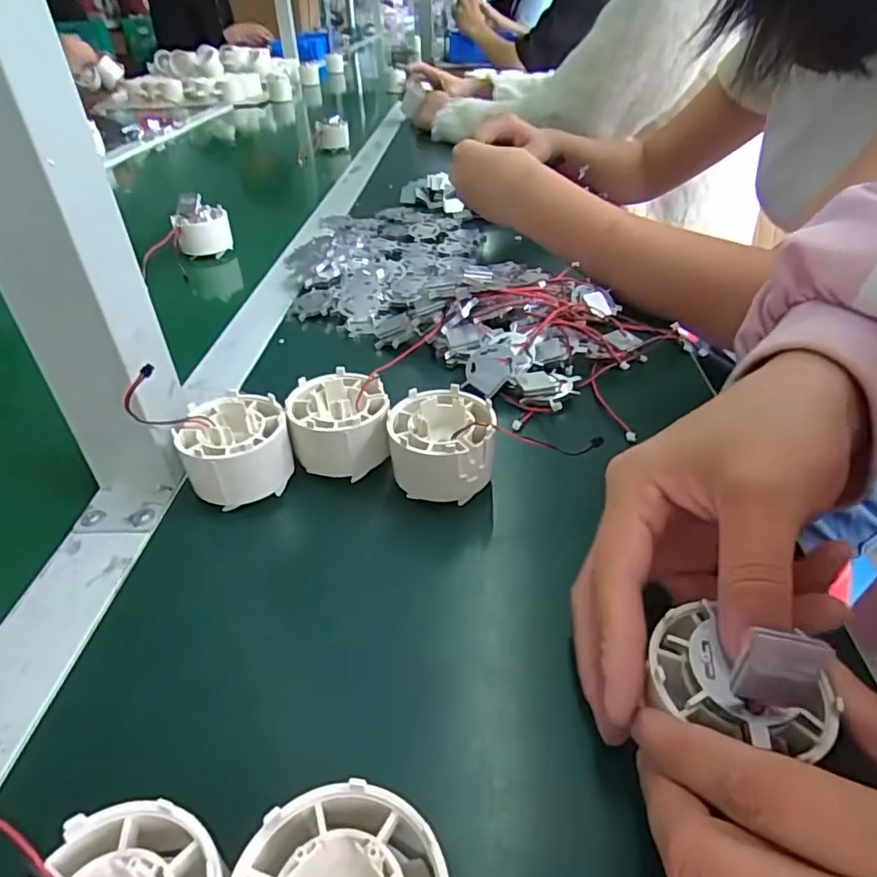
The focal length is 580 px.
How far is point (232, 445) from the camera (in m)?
0.27
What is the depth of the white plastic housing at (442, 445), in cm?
28.5
